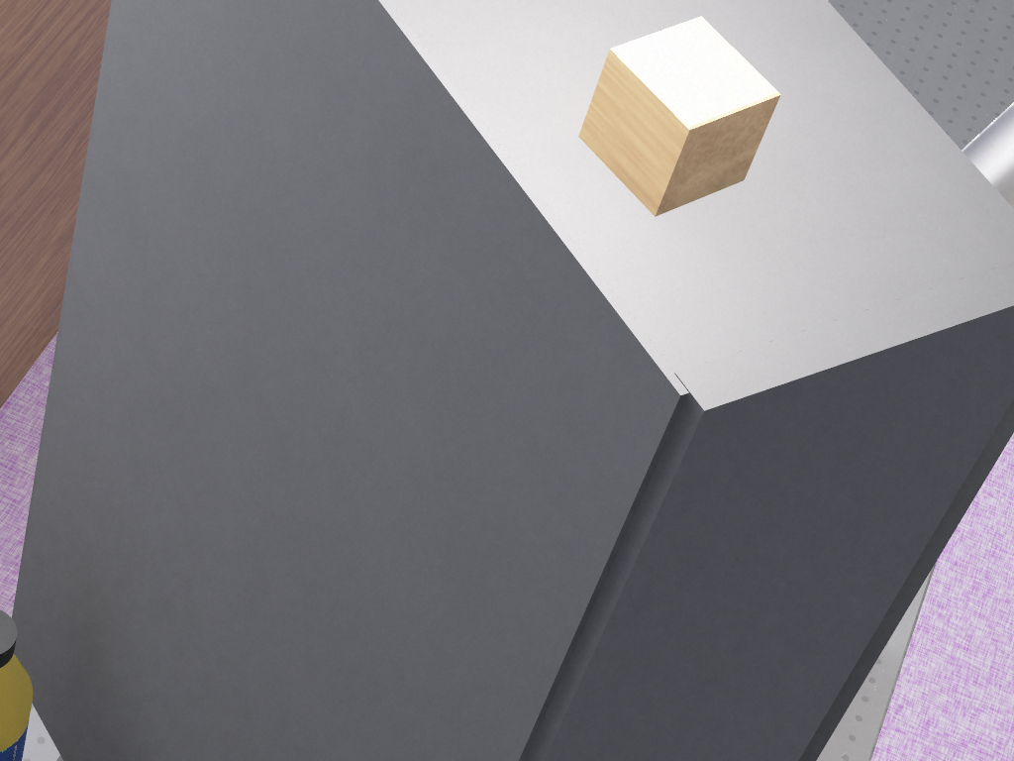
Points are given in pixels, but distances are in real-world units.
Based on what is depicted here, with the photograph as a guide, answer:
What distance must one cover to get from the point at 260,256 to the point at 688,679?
9.77 inches

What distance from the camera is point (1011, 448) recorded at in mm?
2816

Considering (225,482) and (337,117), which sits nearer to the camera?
(337,117)

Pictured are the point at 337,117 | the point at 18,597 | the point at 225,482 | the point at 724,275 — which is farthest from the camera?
the point at 18,597

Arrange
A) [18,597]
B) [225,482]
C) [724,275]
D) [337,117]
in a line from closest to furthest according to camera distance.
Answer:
[724,275]
[337,117]
[225,482]
[18,597]

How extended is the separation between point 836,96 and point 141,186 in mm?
343

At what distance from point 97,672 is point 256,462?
0.945 feet

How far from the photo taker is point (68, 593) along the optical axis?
4.393 feet

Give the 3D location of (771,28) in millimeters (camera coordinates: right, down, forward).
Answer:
(100, -133, 948)

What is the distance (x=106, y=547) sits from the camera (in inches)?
50.18

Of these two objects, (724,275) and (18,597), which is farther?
(18,597)

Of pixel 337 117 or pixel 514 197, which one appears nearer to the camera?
pixel 514 197

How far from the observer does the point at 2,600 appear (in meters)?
2.36

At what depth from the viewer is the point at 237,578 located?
1.15 metres

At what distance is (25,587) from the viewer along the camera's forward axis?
1.40 meters

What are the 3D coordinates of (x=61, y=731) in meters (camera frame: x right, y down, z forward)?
(-0.249, 0.197, 1.408)

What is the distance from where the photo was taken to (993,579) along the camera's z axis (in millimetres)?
2679

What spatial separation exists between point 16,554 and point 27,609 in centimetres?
101.6

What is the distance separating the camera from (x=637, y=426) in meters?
0.84

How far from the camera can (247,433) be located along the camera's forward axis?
109.6cm

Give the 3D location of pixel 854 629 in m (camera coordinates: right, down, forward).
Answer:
(0.143, 0.102, 1.033)

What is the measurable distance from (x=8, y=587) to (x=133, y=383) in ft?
4.05

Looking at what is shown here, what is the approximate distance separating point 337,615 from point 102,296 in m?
0.22
